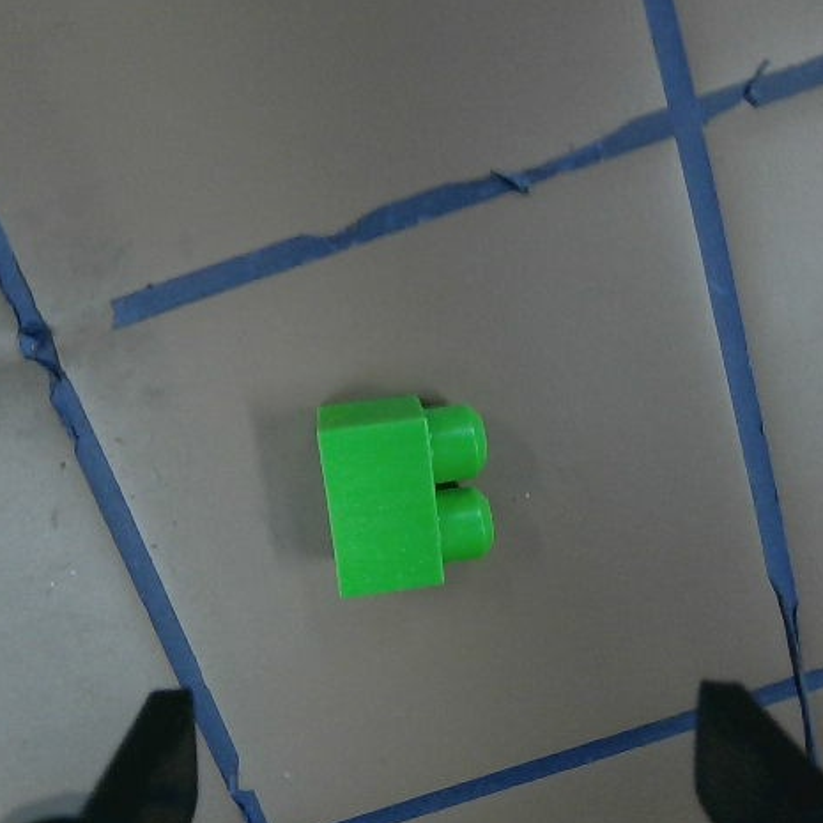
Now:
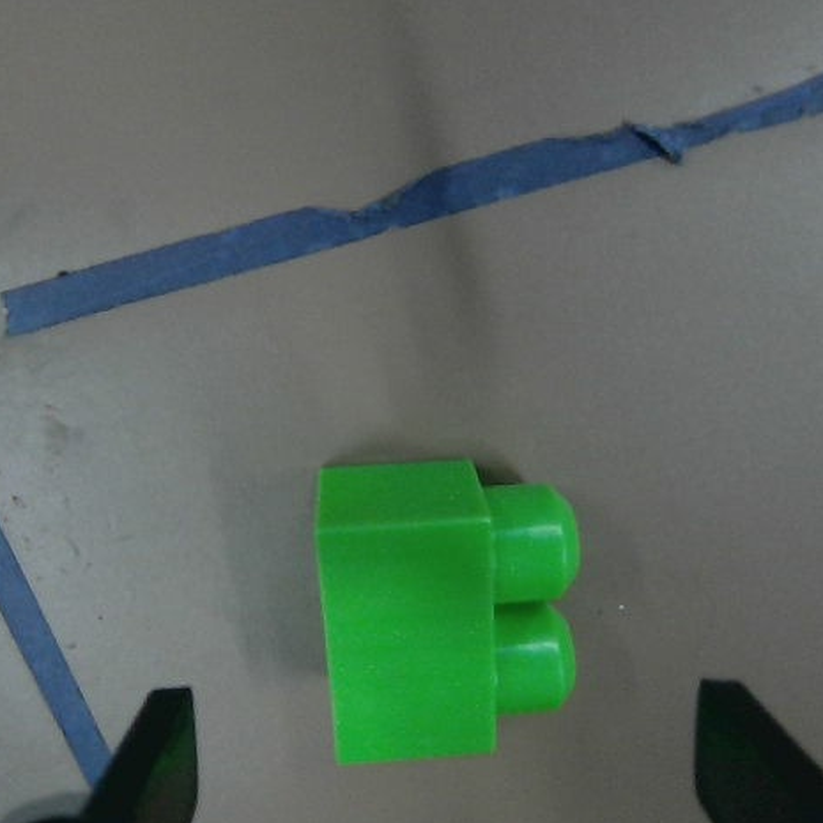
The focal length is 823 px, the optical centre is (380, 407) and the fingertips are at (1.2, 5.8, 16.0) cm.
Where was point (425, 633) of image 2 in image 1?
[391, 499]
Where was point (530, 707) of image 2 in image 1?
[465, 556]
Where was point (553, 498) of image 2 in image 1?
[467, 411]
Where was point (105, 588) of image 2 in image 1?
[177, 501]
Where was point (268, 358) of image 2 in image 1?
[281, 334]
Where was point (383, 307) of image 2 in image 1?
[352, 296]
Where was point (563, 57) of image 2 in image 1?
[450, 134]
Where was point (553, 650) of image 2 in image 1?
[477, 515]
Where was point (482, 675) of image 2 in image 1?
[430, 526]
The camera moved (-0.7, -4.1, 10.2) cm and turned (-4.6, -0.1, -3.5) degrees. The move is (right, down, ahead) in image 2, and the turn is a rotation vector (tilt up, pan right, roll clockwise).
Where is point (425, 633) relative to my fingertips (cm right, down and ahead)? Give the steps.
In image 1: (391, 499)
Lens distortion: small
With the camera's turn undone = (391, 499) rotated by (4.6, 0.1, 3.5) degrees = (389, 433)
Shift in y = 433 − 633 = -200 px
Pixels from centre = 433 − 407 = 26 px
Depth = (focal length × move down − pixels from centre × move ahead) / shift = (823 × (-4.1) − 26 × 10.2) / (-200) = (-3374.3 − 265.2) / (-200) = -3639.5 / (-200) = 18.2 cm
Right of the camera = (x − centre x) × depth / focal length = (425 − 380) × 18.2 / 823 = 1.0 cm
Down from the camera = (y − centre y) × depth / focal length = (633 − 407) × 18.2 / 823 = 5.0 cm
Offset = (right, down, depth) − fingertips = (1.0, 5.0, 18.2) − (1.2, 5.8, 16.0) = (-0.2, -0.8, 2.2) cm
Between the fingers? no
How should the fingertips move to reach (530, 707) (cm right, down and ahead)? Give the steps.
In image 1: (465, 556)
Lens distortion: small
With the camera's turn undone = (465, 556) rotated by (4.6, 0.1, 3.5) degrees = (458, 494)
Shift in y = 494 − 707 = -213 px
Pixels from centre = 494 − 407 = 87 px
Depth = (focal length × move down − pixels from centre × move ahead) / shift = (823 × (-4.1) − 87 × 10.2) / (-213) = (-3374.3 − 887.4) / (-213) = -4261.7 / (-213) = 20.0 cm
Right of the camera = (x − centre x) × depth / focal length = (530 − 380) × 20.0 / 823 = 3.6 cm
Down from the camera = (y − centre y) × depth / focal length = (707 − 407) × 20.0 / 823 = 7.3 cm
Offset = (right, down, depth) − fingertips = (3.6, 7.3, 20.0) − (1.2, 5.8, 16.0) = (2.4, 1.5, 4.0) cm
Between the fingers? no
